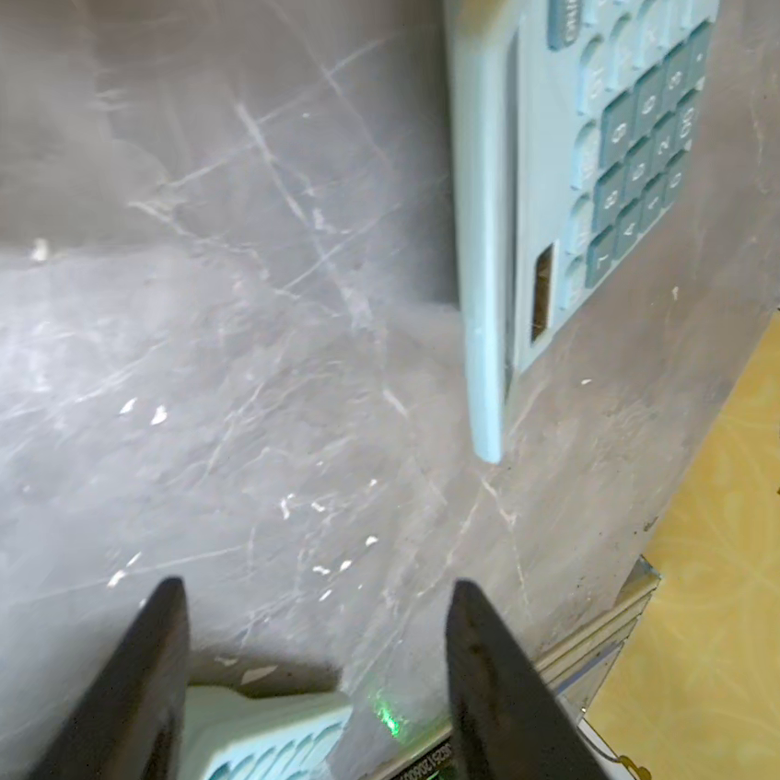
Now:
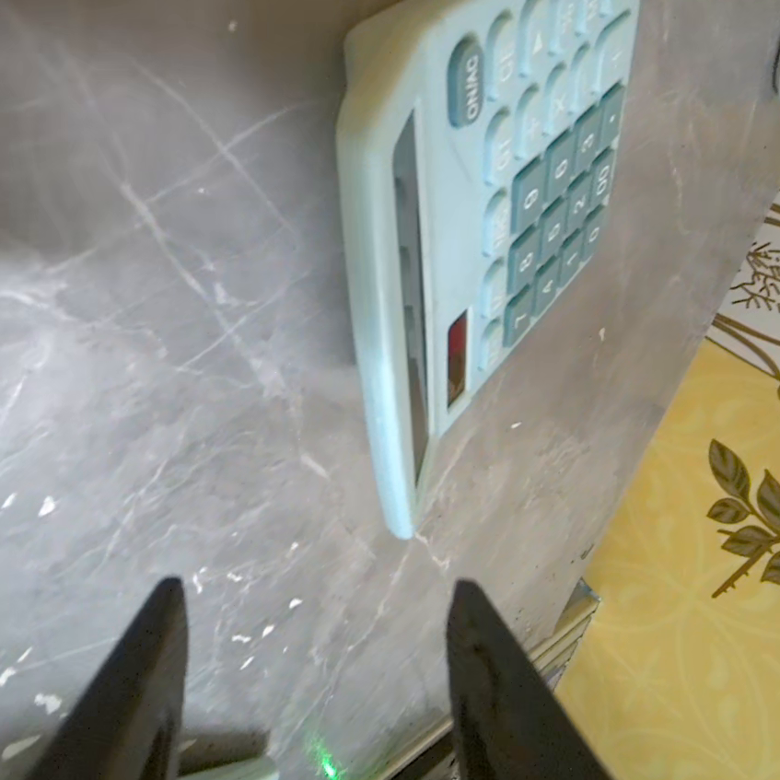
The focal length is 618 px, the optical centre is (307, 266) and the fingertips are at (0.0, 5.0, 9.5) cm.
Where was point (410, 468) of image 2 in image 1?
[501, 390]
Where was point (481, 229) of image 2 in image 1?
[571, 160]
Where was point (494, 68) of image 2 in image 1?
out of view
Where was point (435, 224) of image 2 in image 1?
[530, 148]
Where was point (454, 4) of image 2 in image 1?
out of view
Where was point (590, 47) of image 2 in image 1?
out of view
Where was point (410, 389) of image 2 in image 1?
[505, 308]
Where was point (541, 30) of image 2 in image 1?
out of view
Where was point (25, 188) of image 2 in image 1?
[155, 102]
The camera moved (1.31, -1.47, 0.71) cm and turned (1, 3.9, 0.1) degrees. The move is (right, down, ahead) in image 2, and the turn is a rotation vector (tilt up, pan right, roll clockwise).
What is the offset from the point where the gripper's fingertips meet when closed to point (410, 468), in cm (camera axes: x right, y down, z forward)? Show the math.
In image 1: (501, 390)
Lens distortion: small
Corrected for the turn = (501, 390) rotated by (-1, -3.9, -0.1) degrees = (457, 399)
Shift in y = 399 - 468 = -69 px
Pixels from centre = 399 - 266 = 133 px
Depth = (focal length * move down - pixels from centre * move ahead) / shift = (618 * (-1.47) - 133 * 0.71) / (-69) = (-908.46 - 94.43) / (-69) = -1002.89 / (-69) = 14.5 cm
Right of the camera ≈ 2.4 cm
Down from the camera ≈ 4.4 cm
From the fingertips = (right, down, depth) - fingertips = (2.4, 4.4, 14.5) - (0.0, 5.0, 9.5) = (2.4, -0.6, 5.0) cm
Would closing now pinch that exact spot? no
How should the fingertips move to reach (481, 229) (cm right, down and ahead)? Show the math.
In image 1: (571, 160)
Lens distortion: small
Corrected for the turn = (571, 160) rotated by (-1, -3.9, -0.1) degrees = (522, 173)
Shift in y = 173 - 229 = -56 px
Pixels from centre = 173 - 266 = -93 px
Depth = (focal length * move down - pixels from centre * move ahead) / shift = (618 * (-1.47) - (-93) * 0.71) / (-56) = (-908.46 - (-66.03)) / (-56) = -842.43 / (-56) = 15.0 cm
Right of the camera = (x - centre x) * depth / focal length = (481 - 307) * 15.0 / 618 = 4.2 cm
Down from the camera = (y - centre y) * depth / focal length = (229 - 266) * 15.0 / 618 = -0.9 cm
From the fingertips = (right, down, depth) - fingertips = (4.2, -0.9, 15.0) - (0.0, 5.0, 9.5) = (4.2, -5.9, 5.5) cm
Would closing now pinch that exact spot? no
